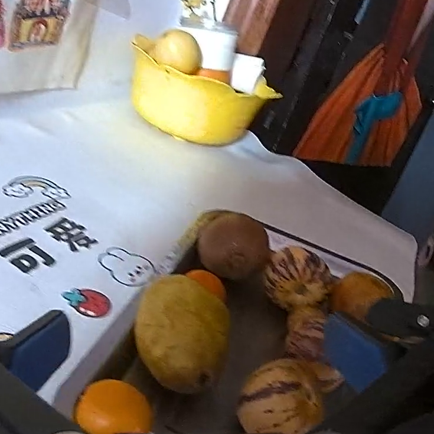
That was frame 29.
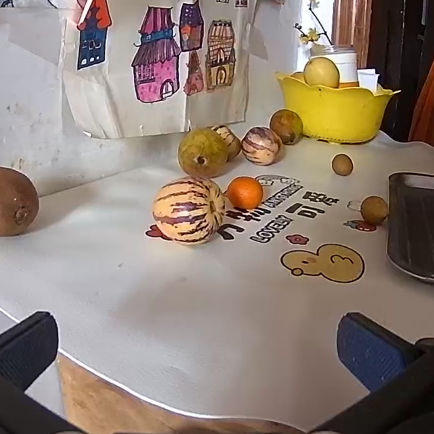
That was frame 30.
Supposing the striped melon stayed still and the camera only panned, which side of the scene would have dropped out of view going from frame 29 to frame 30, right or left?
left

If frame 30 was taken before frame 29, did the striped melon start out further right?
no

